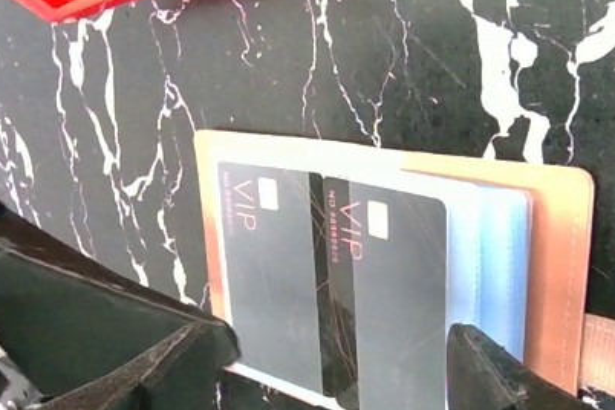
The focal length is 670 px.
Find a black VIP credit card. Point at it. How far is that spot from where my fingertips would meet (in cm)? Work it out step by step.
Where the fingertips would meet: pixel (325, 339), depth ≈ 14.9 cm
Black VIP credit card: pixel (266, 219), depth ≈ 24.2 cm
Forward = object depth - fingertip depth = 24.2 - 14.9 = 9.3 cm
Right of the fingertips ≈ -2.6 cm
Down from the fingertips ≈ -3.3 cm
Straight-line distance = √(forward² + right² + down²) = √(9.3² + (-2.6)² + (-3.3)²) = 10.2 cm
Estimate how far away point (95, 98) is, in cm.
30.9
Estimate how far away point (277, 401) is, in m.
0.287
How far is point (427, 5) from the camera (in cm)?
18.8
